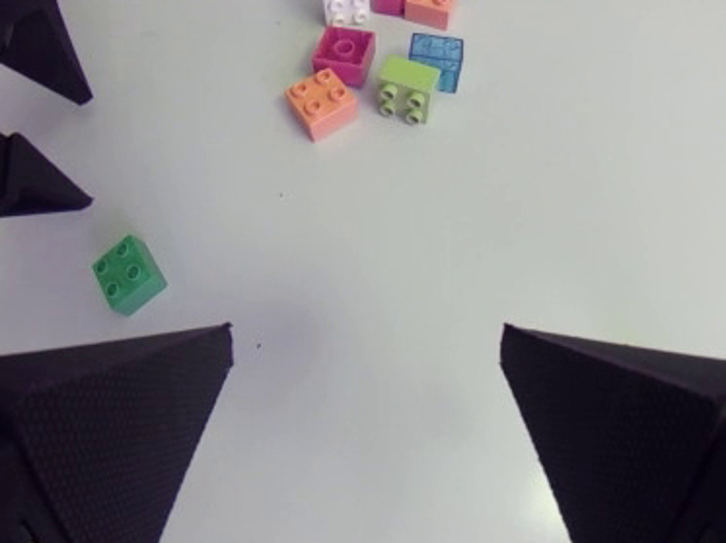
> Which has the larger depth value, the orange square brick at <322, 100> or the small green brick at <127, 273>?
The orange square brick
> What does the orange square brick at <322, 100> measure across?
3.1 centimetres
